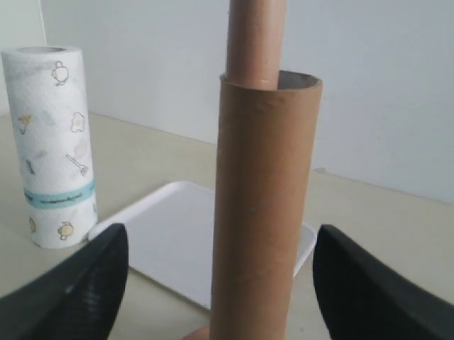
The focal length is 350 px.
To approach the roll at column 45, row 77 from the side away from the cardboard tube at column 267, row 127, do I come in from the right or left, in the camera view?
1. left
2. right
1
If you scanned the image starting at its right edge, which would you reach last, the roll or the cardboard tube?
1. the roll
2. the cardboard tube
1
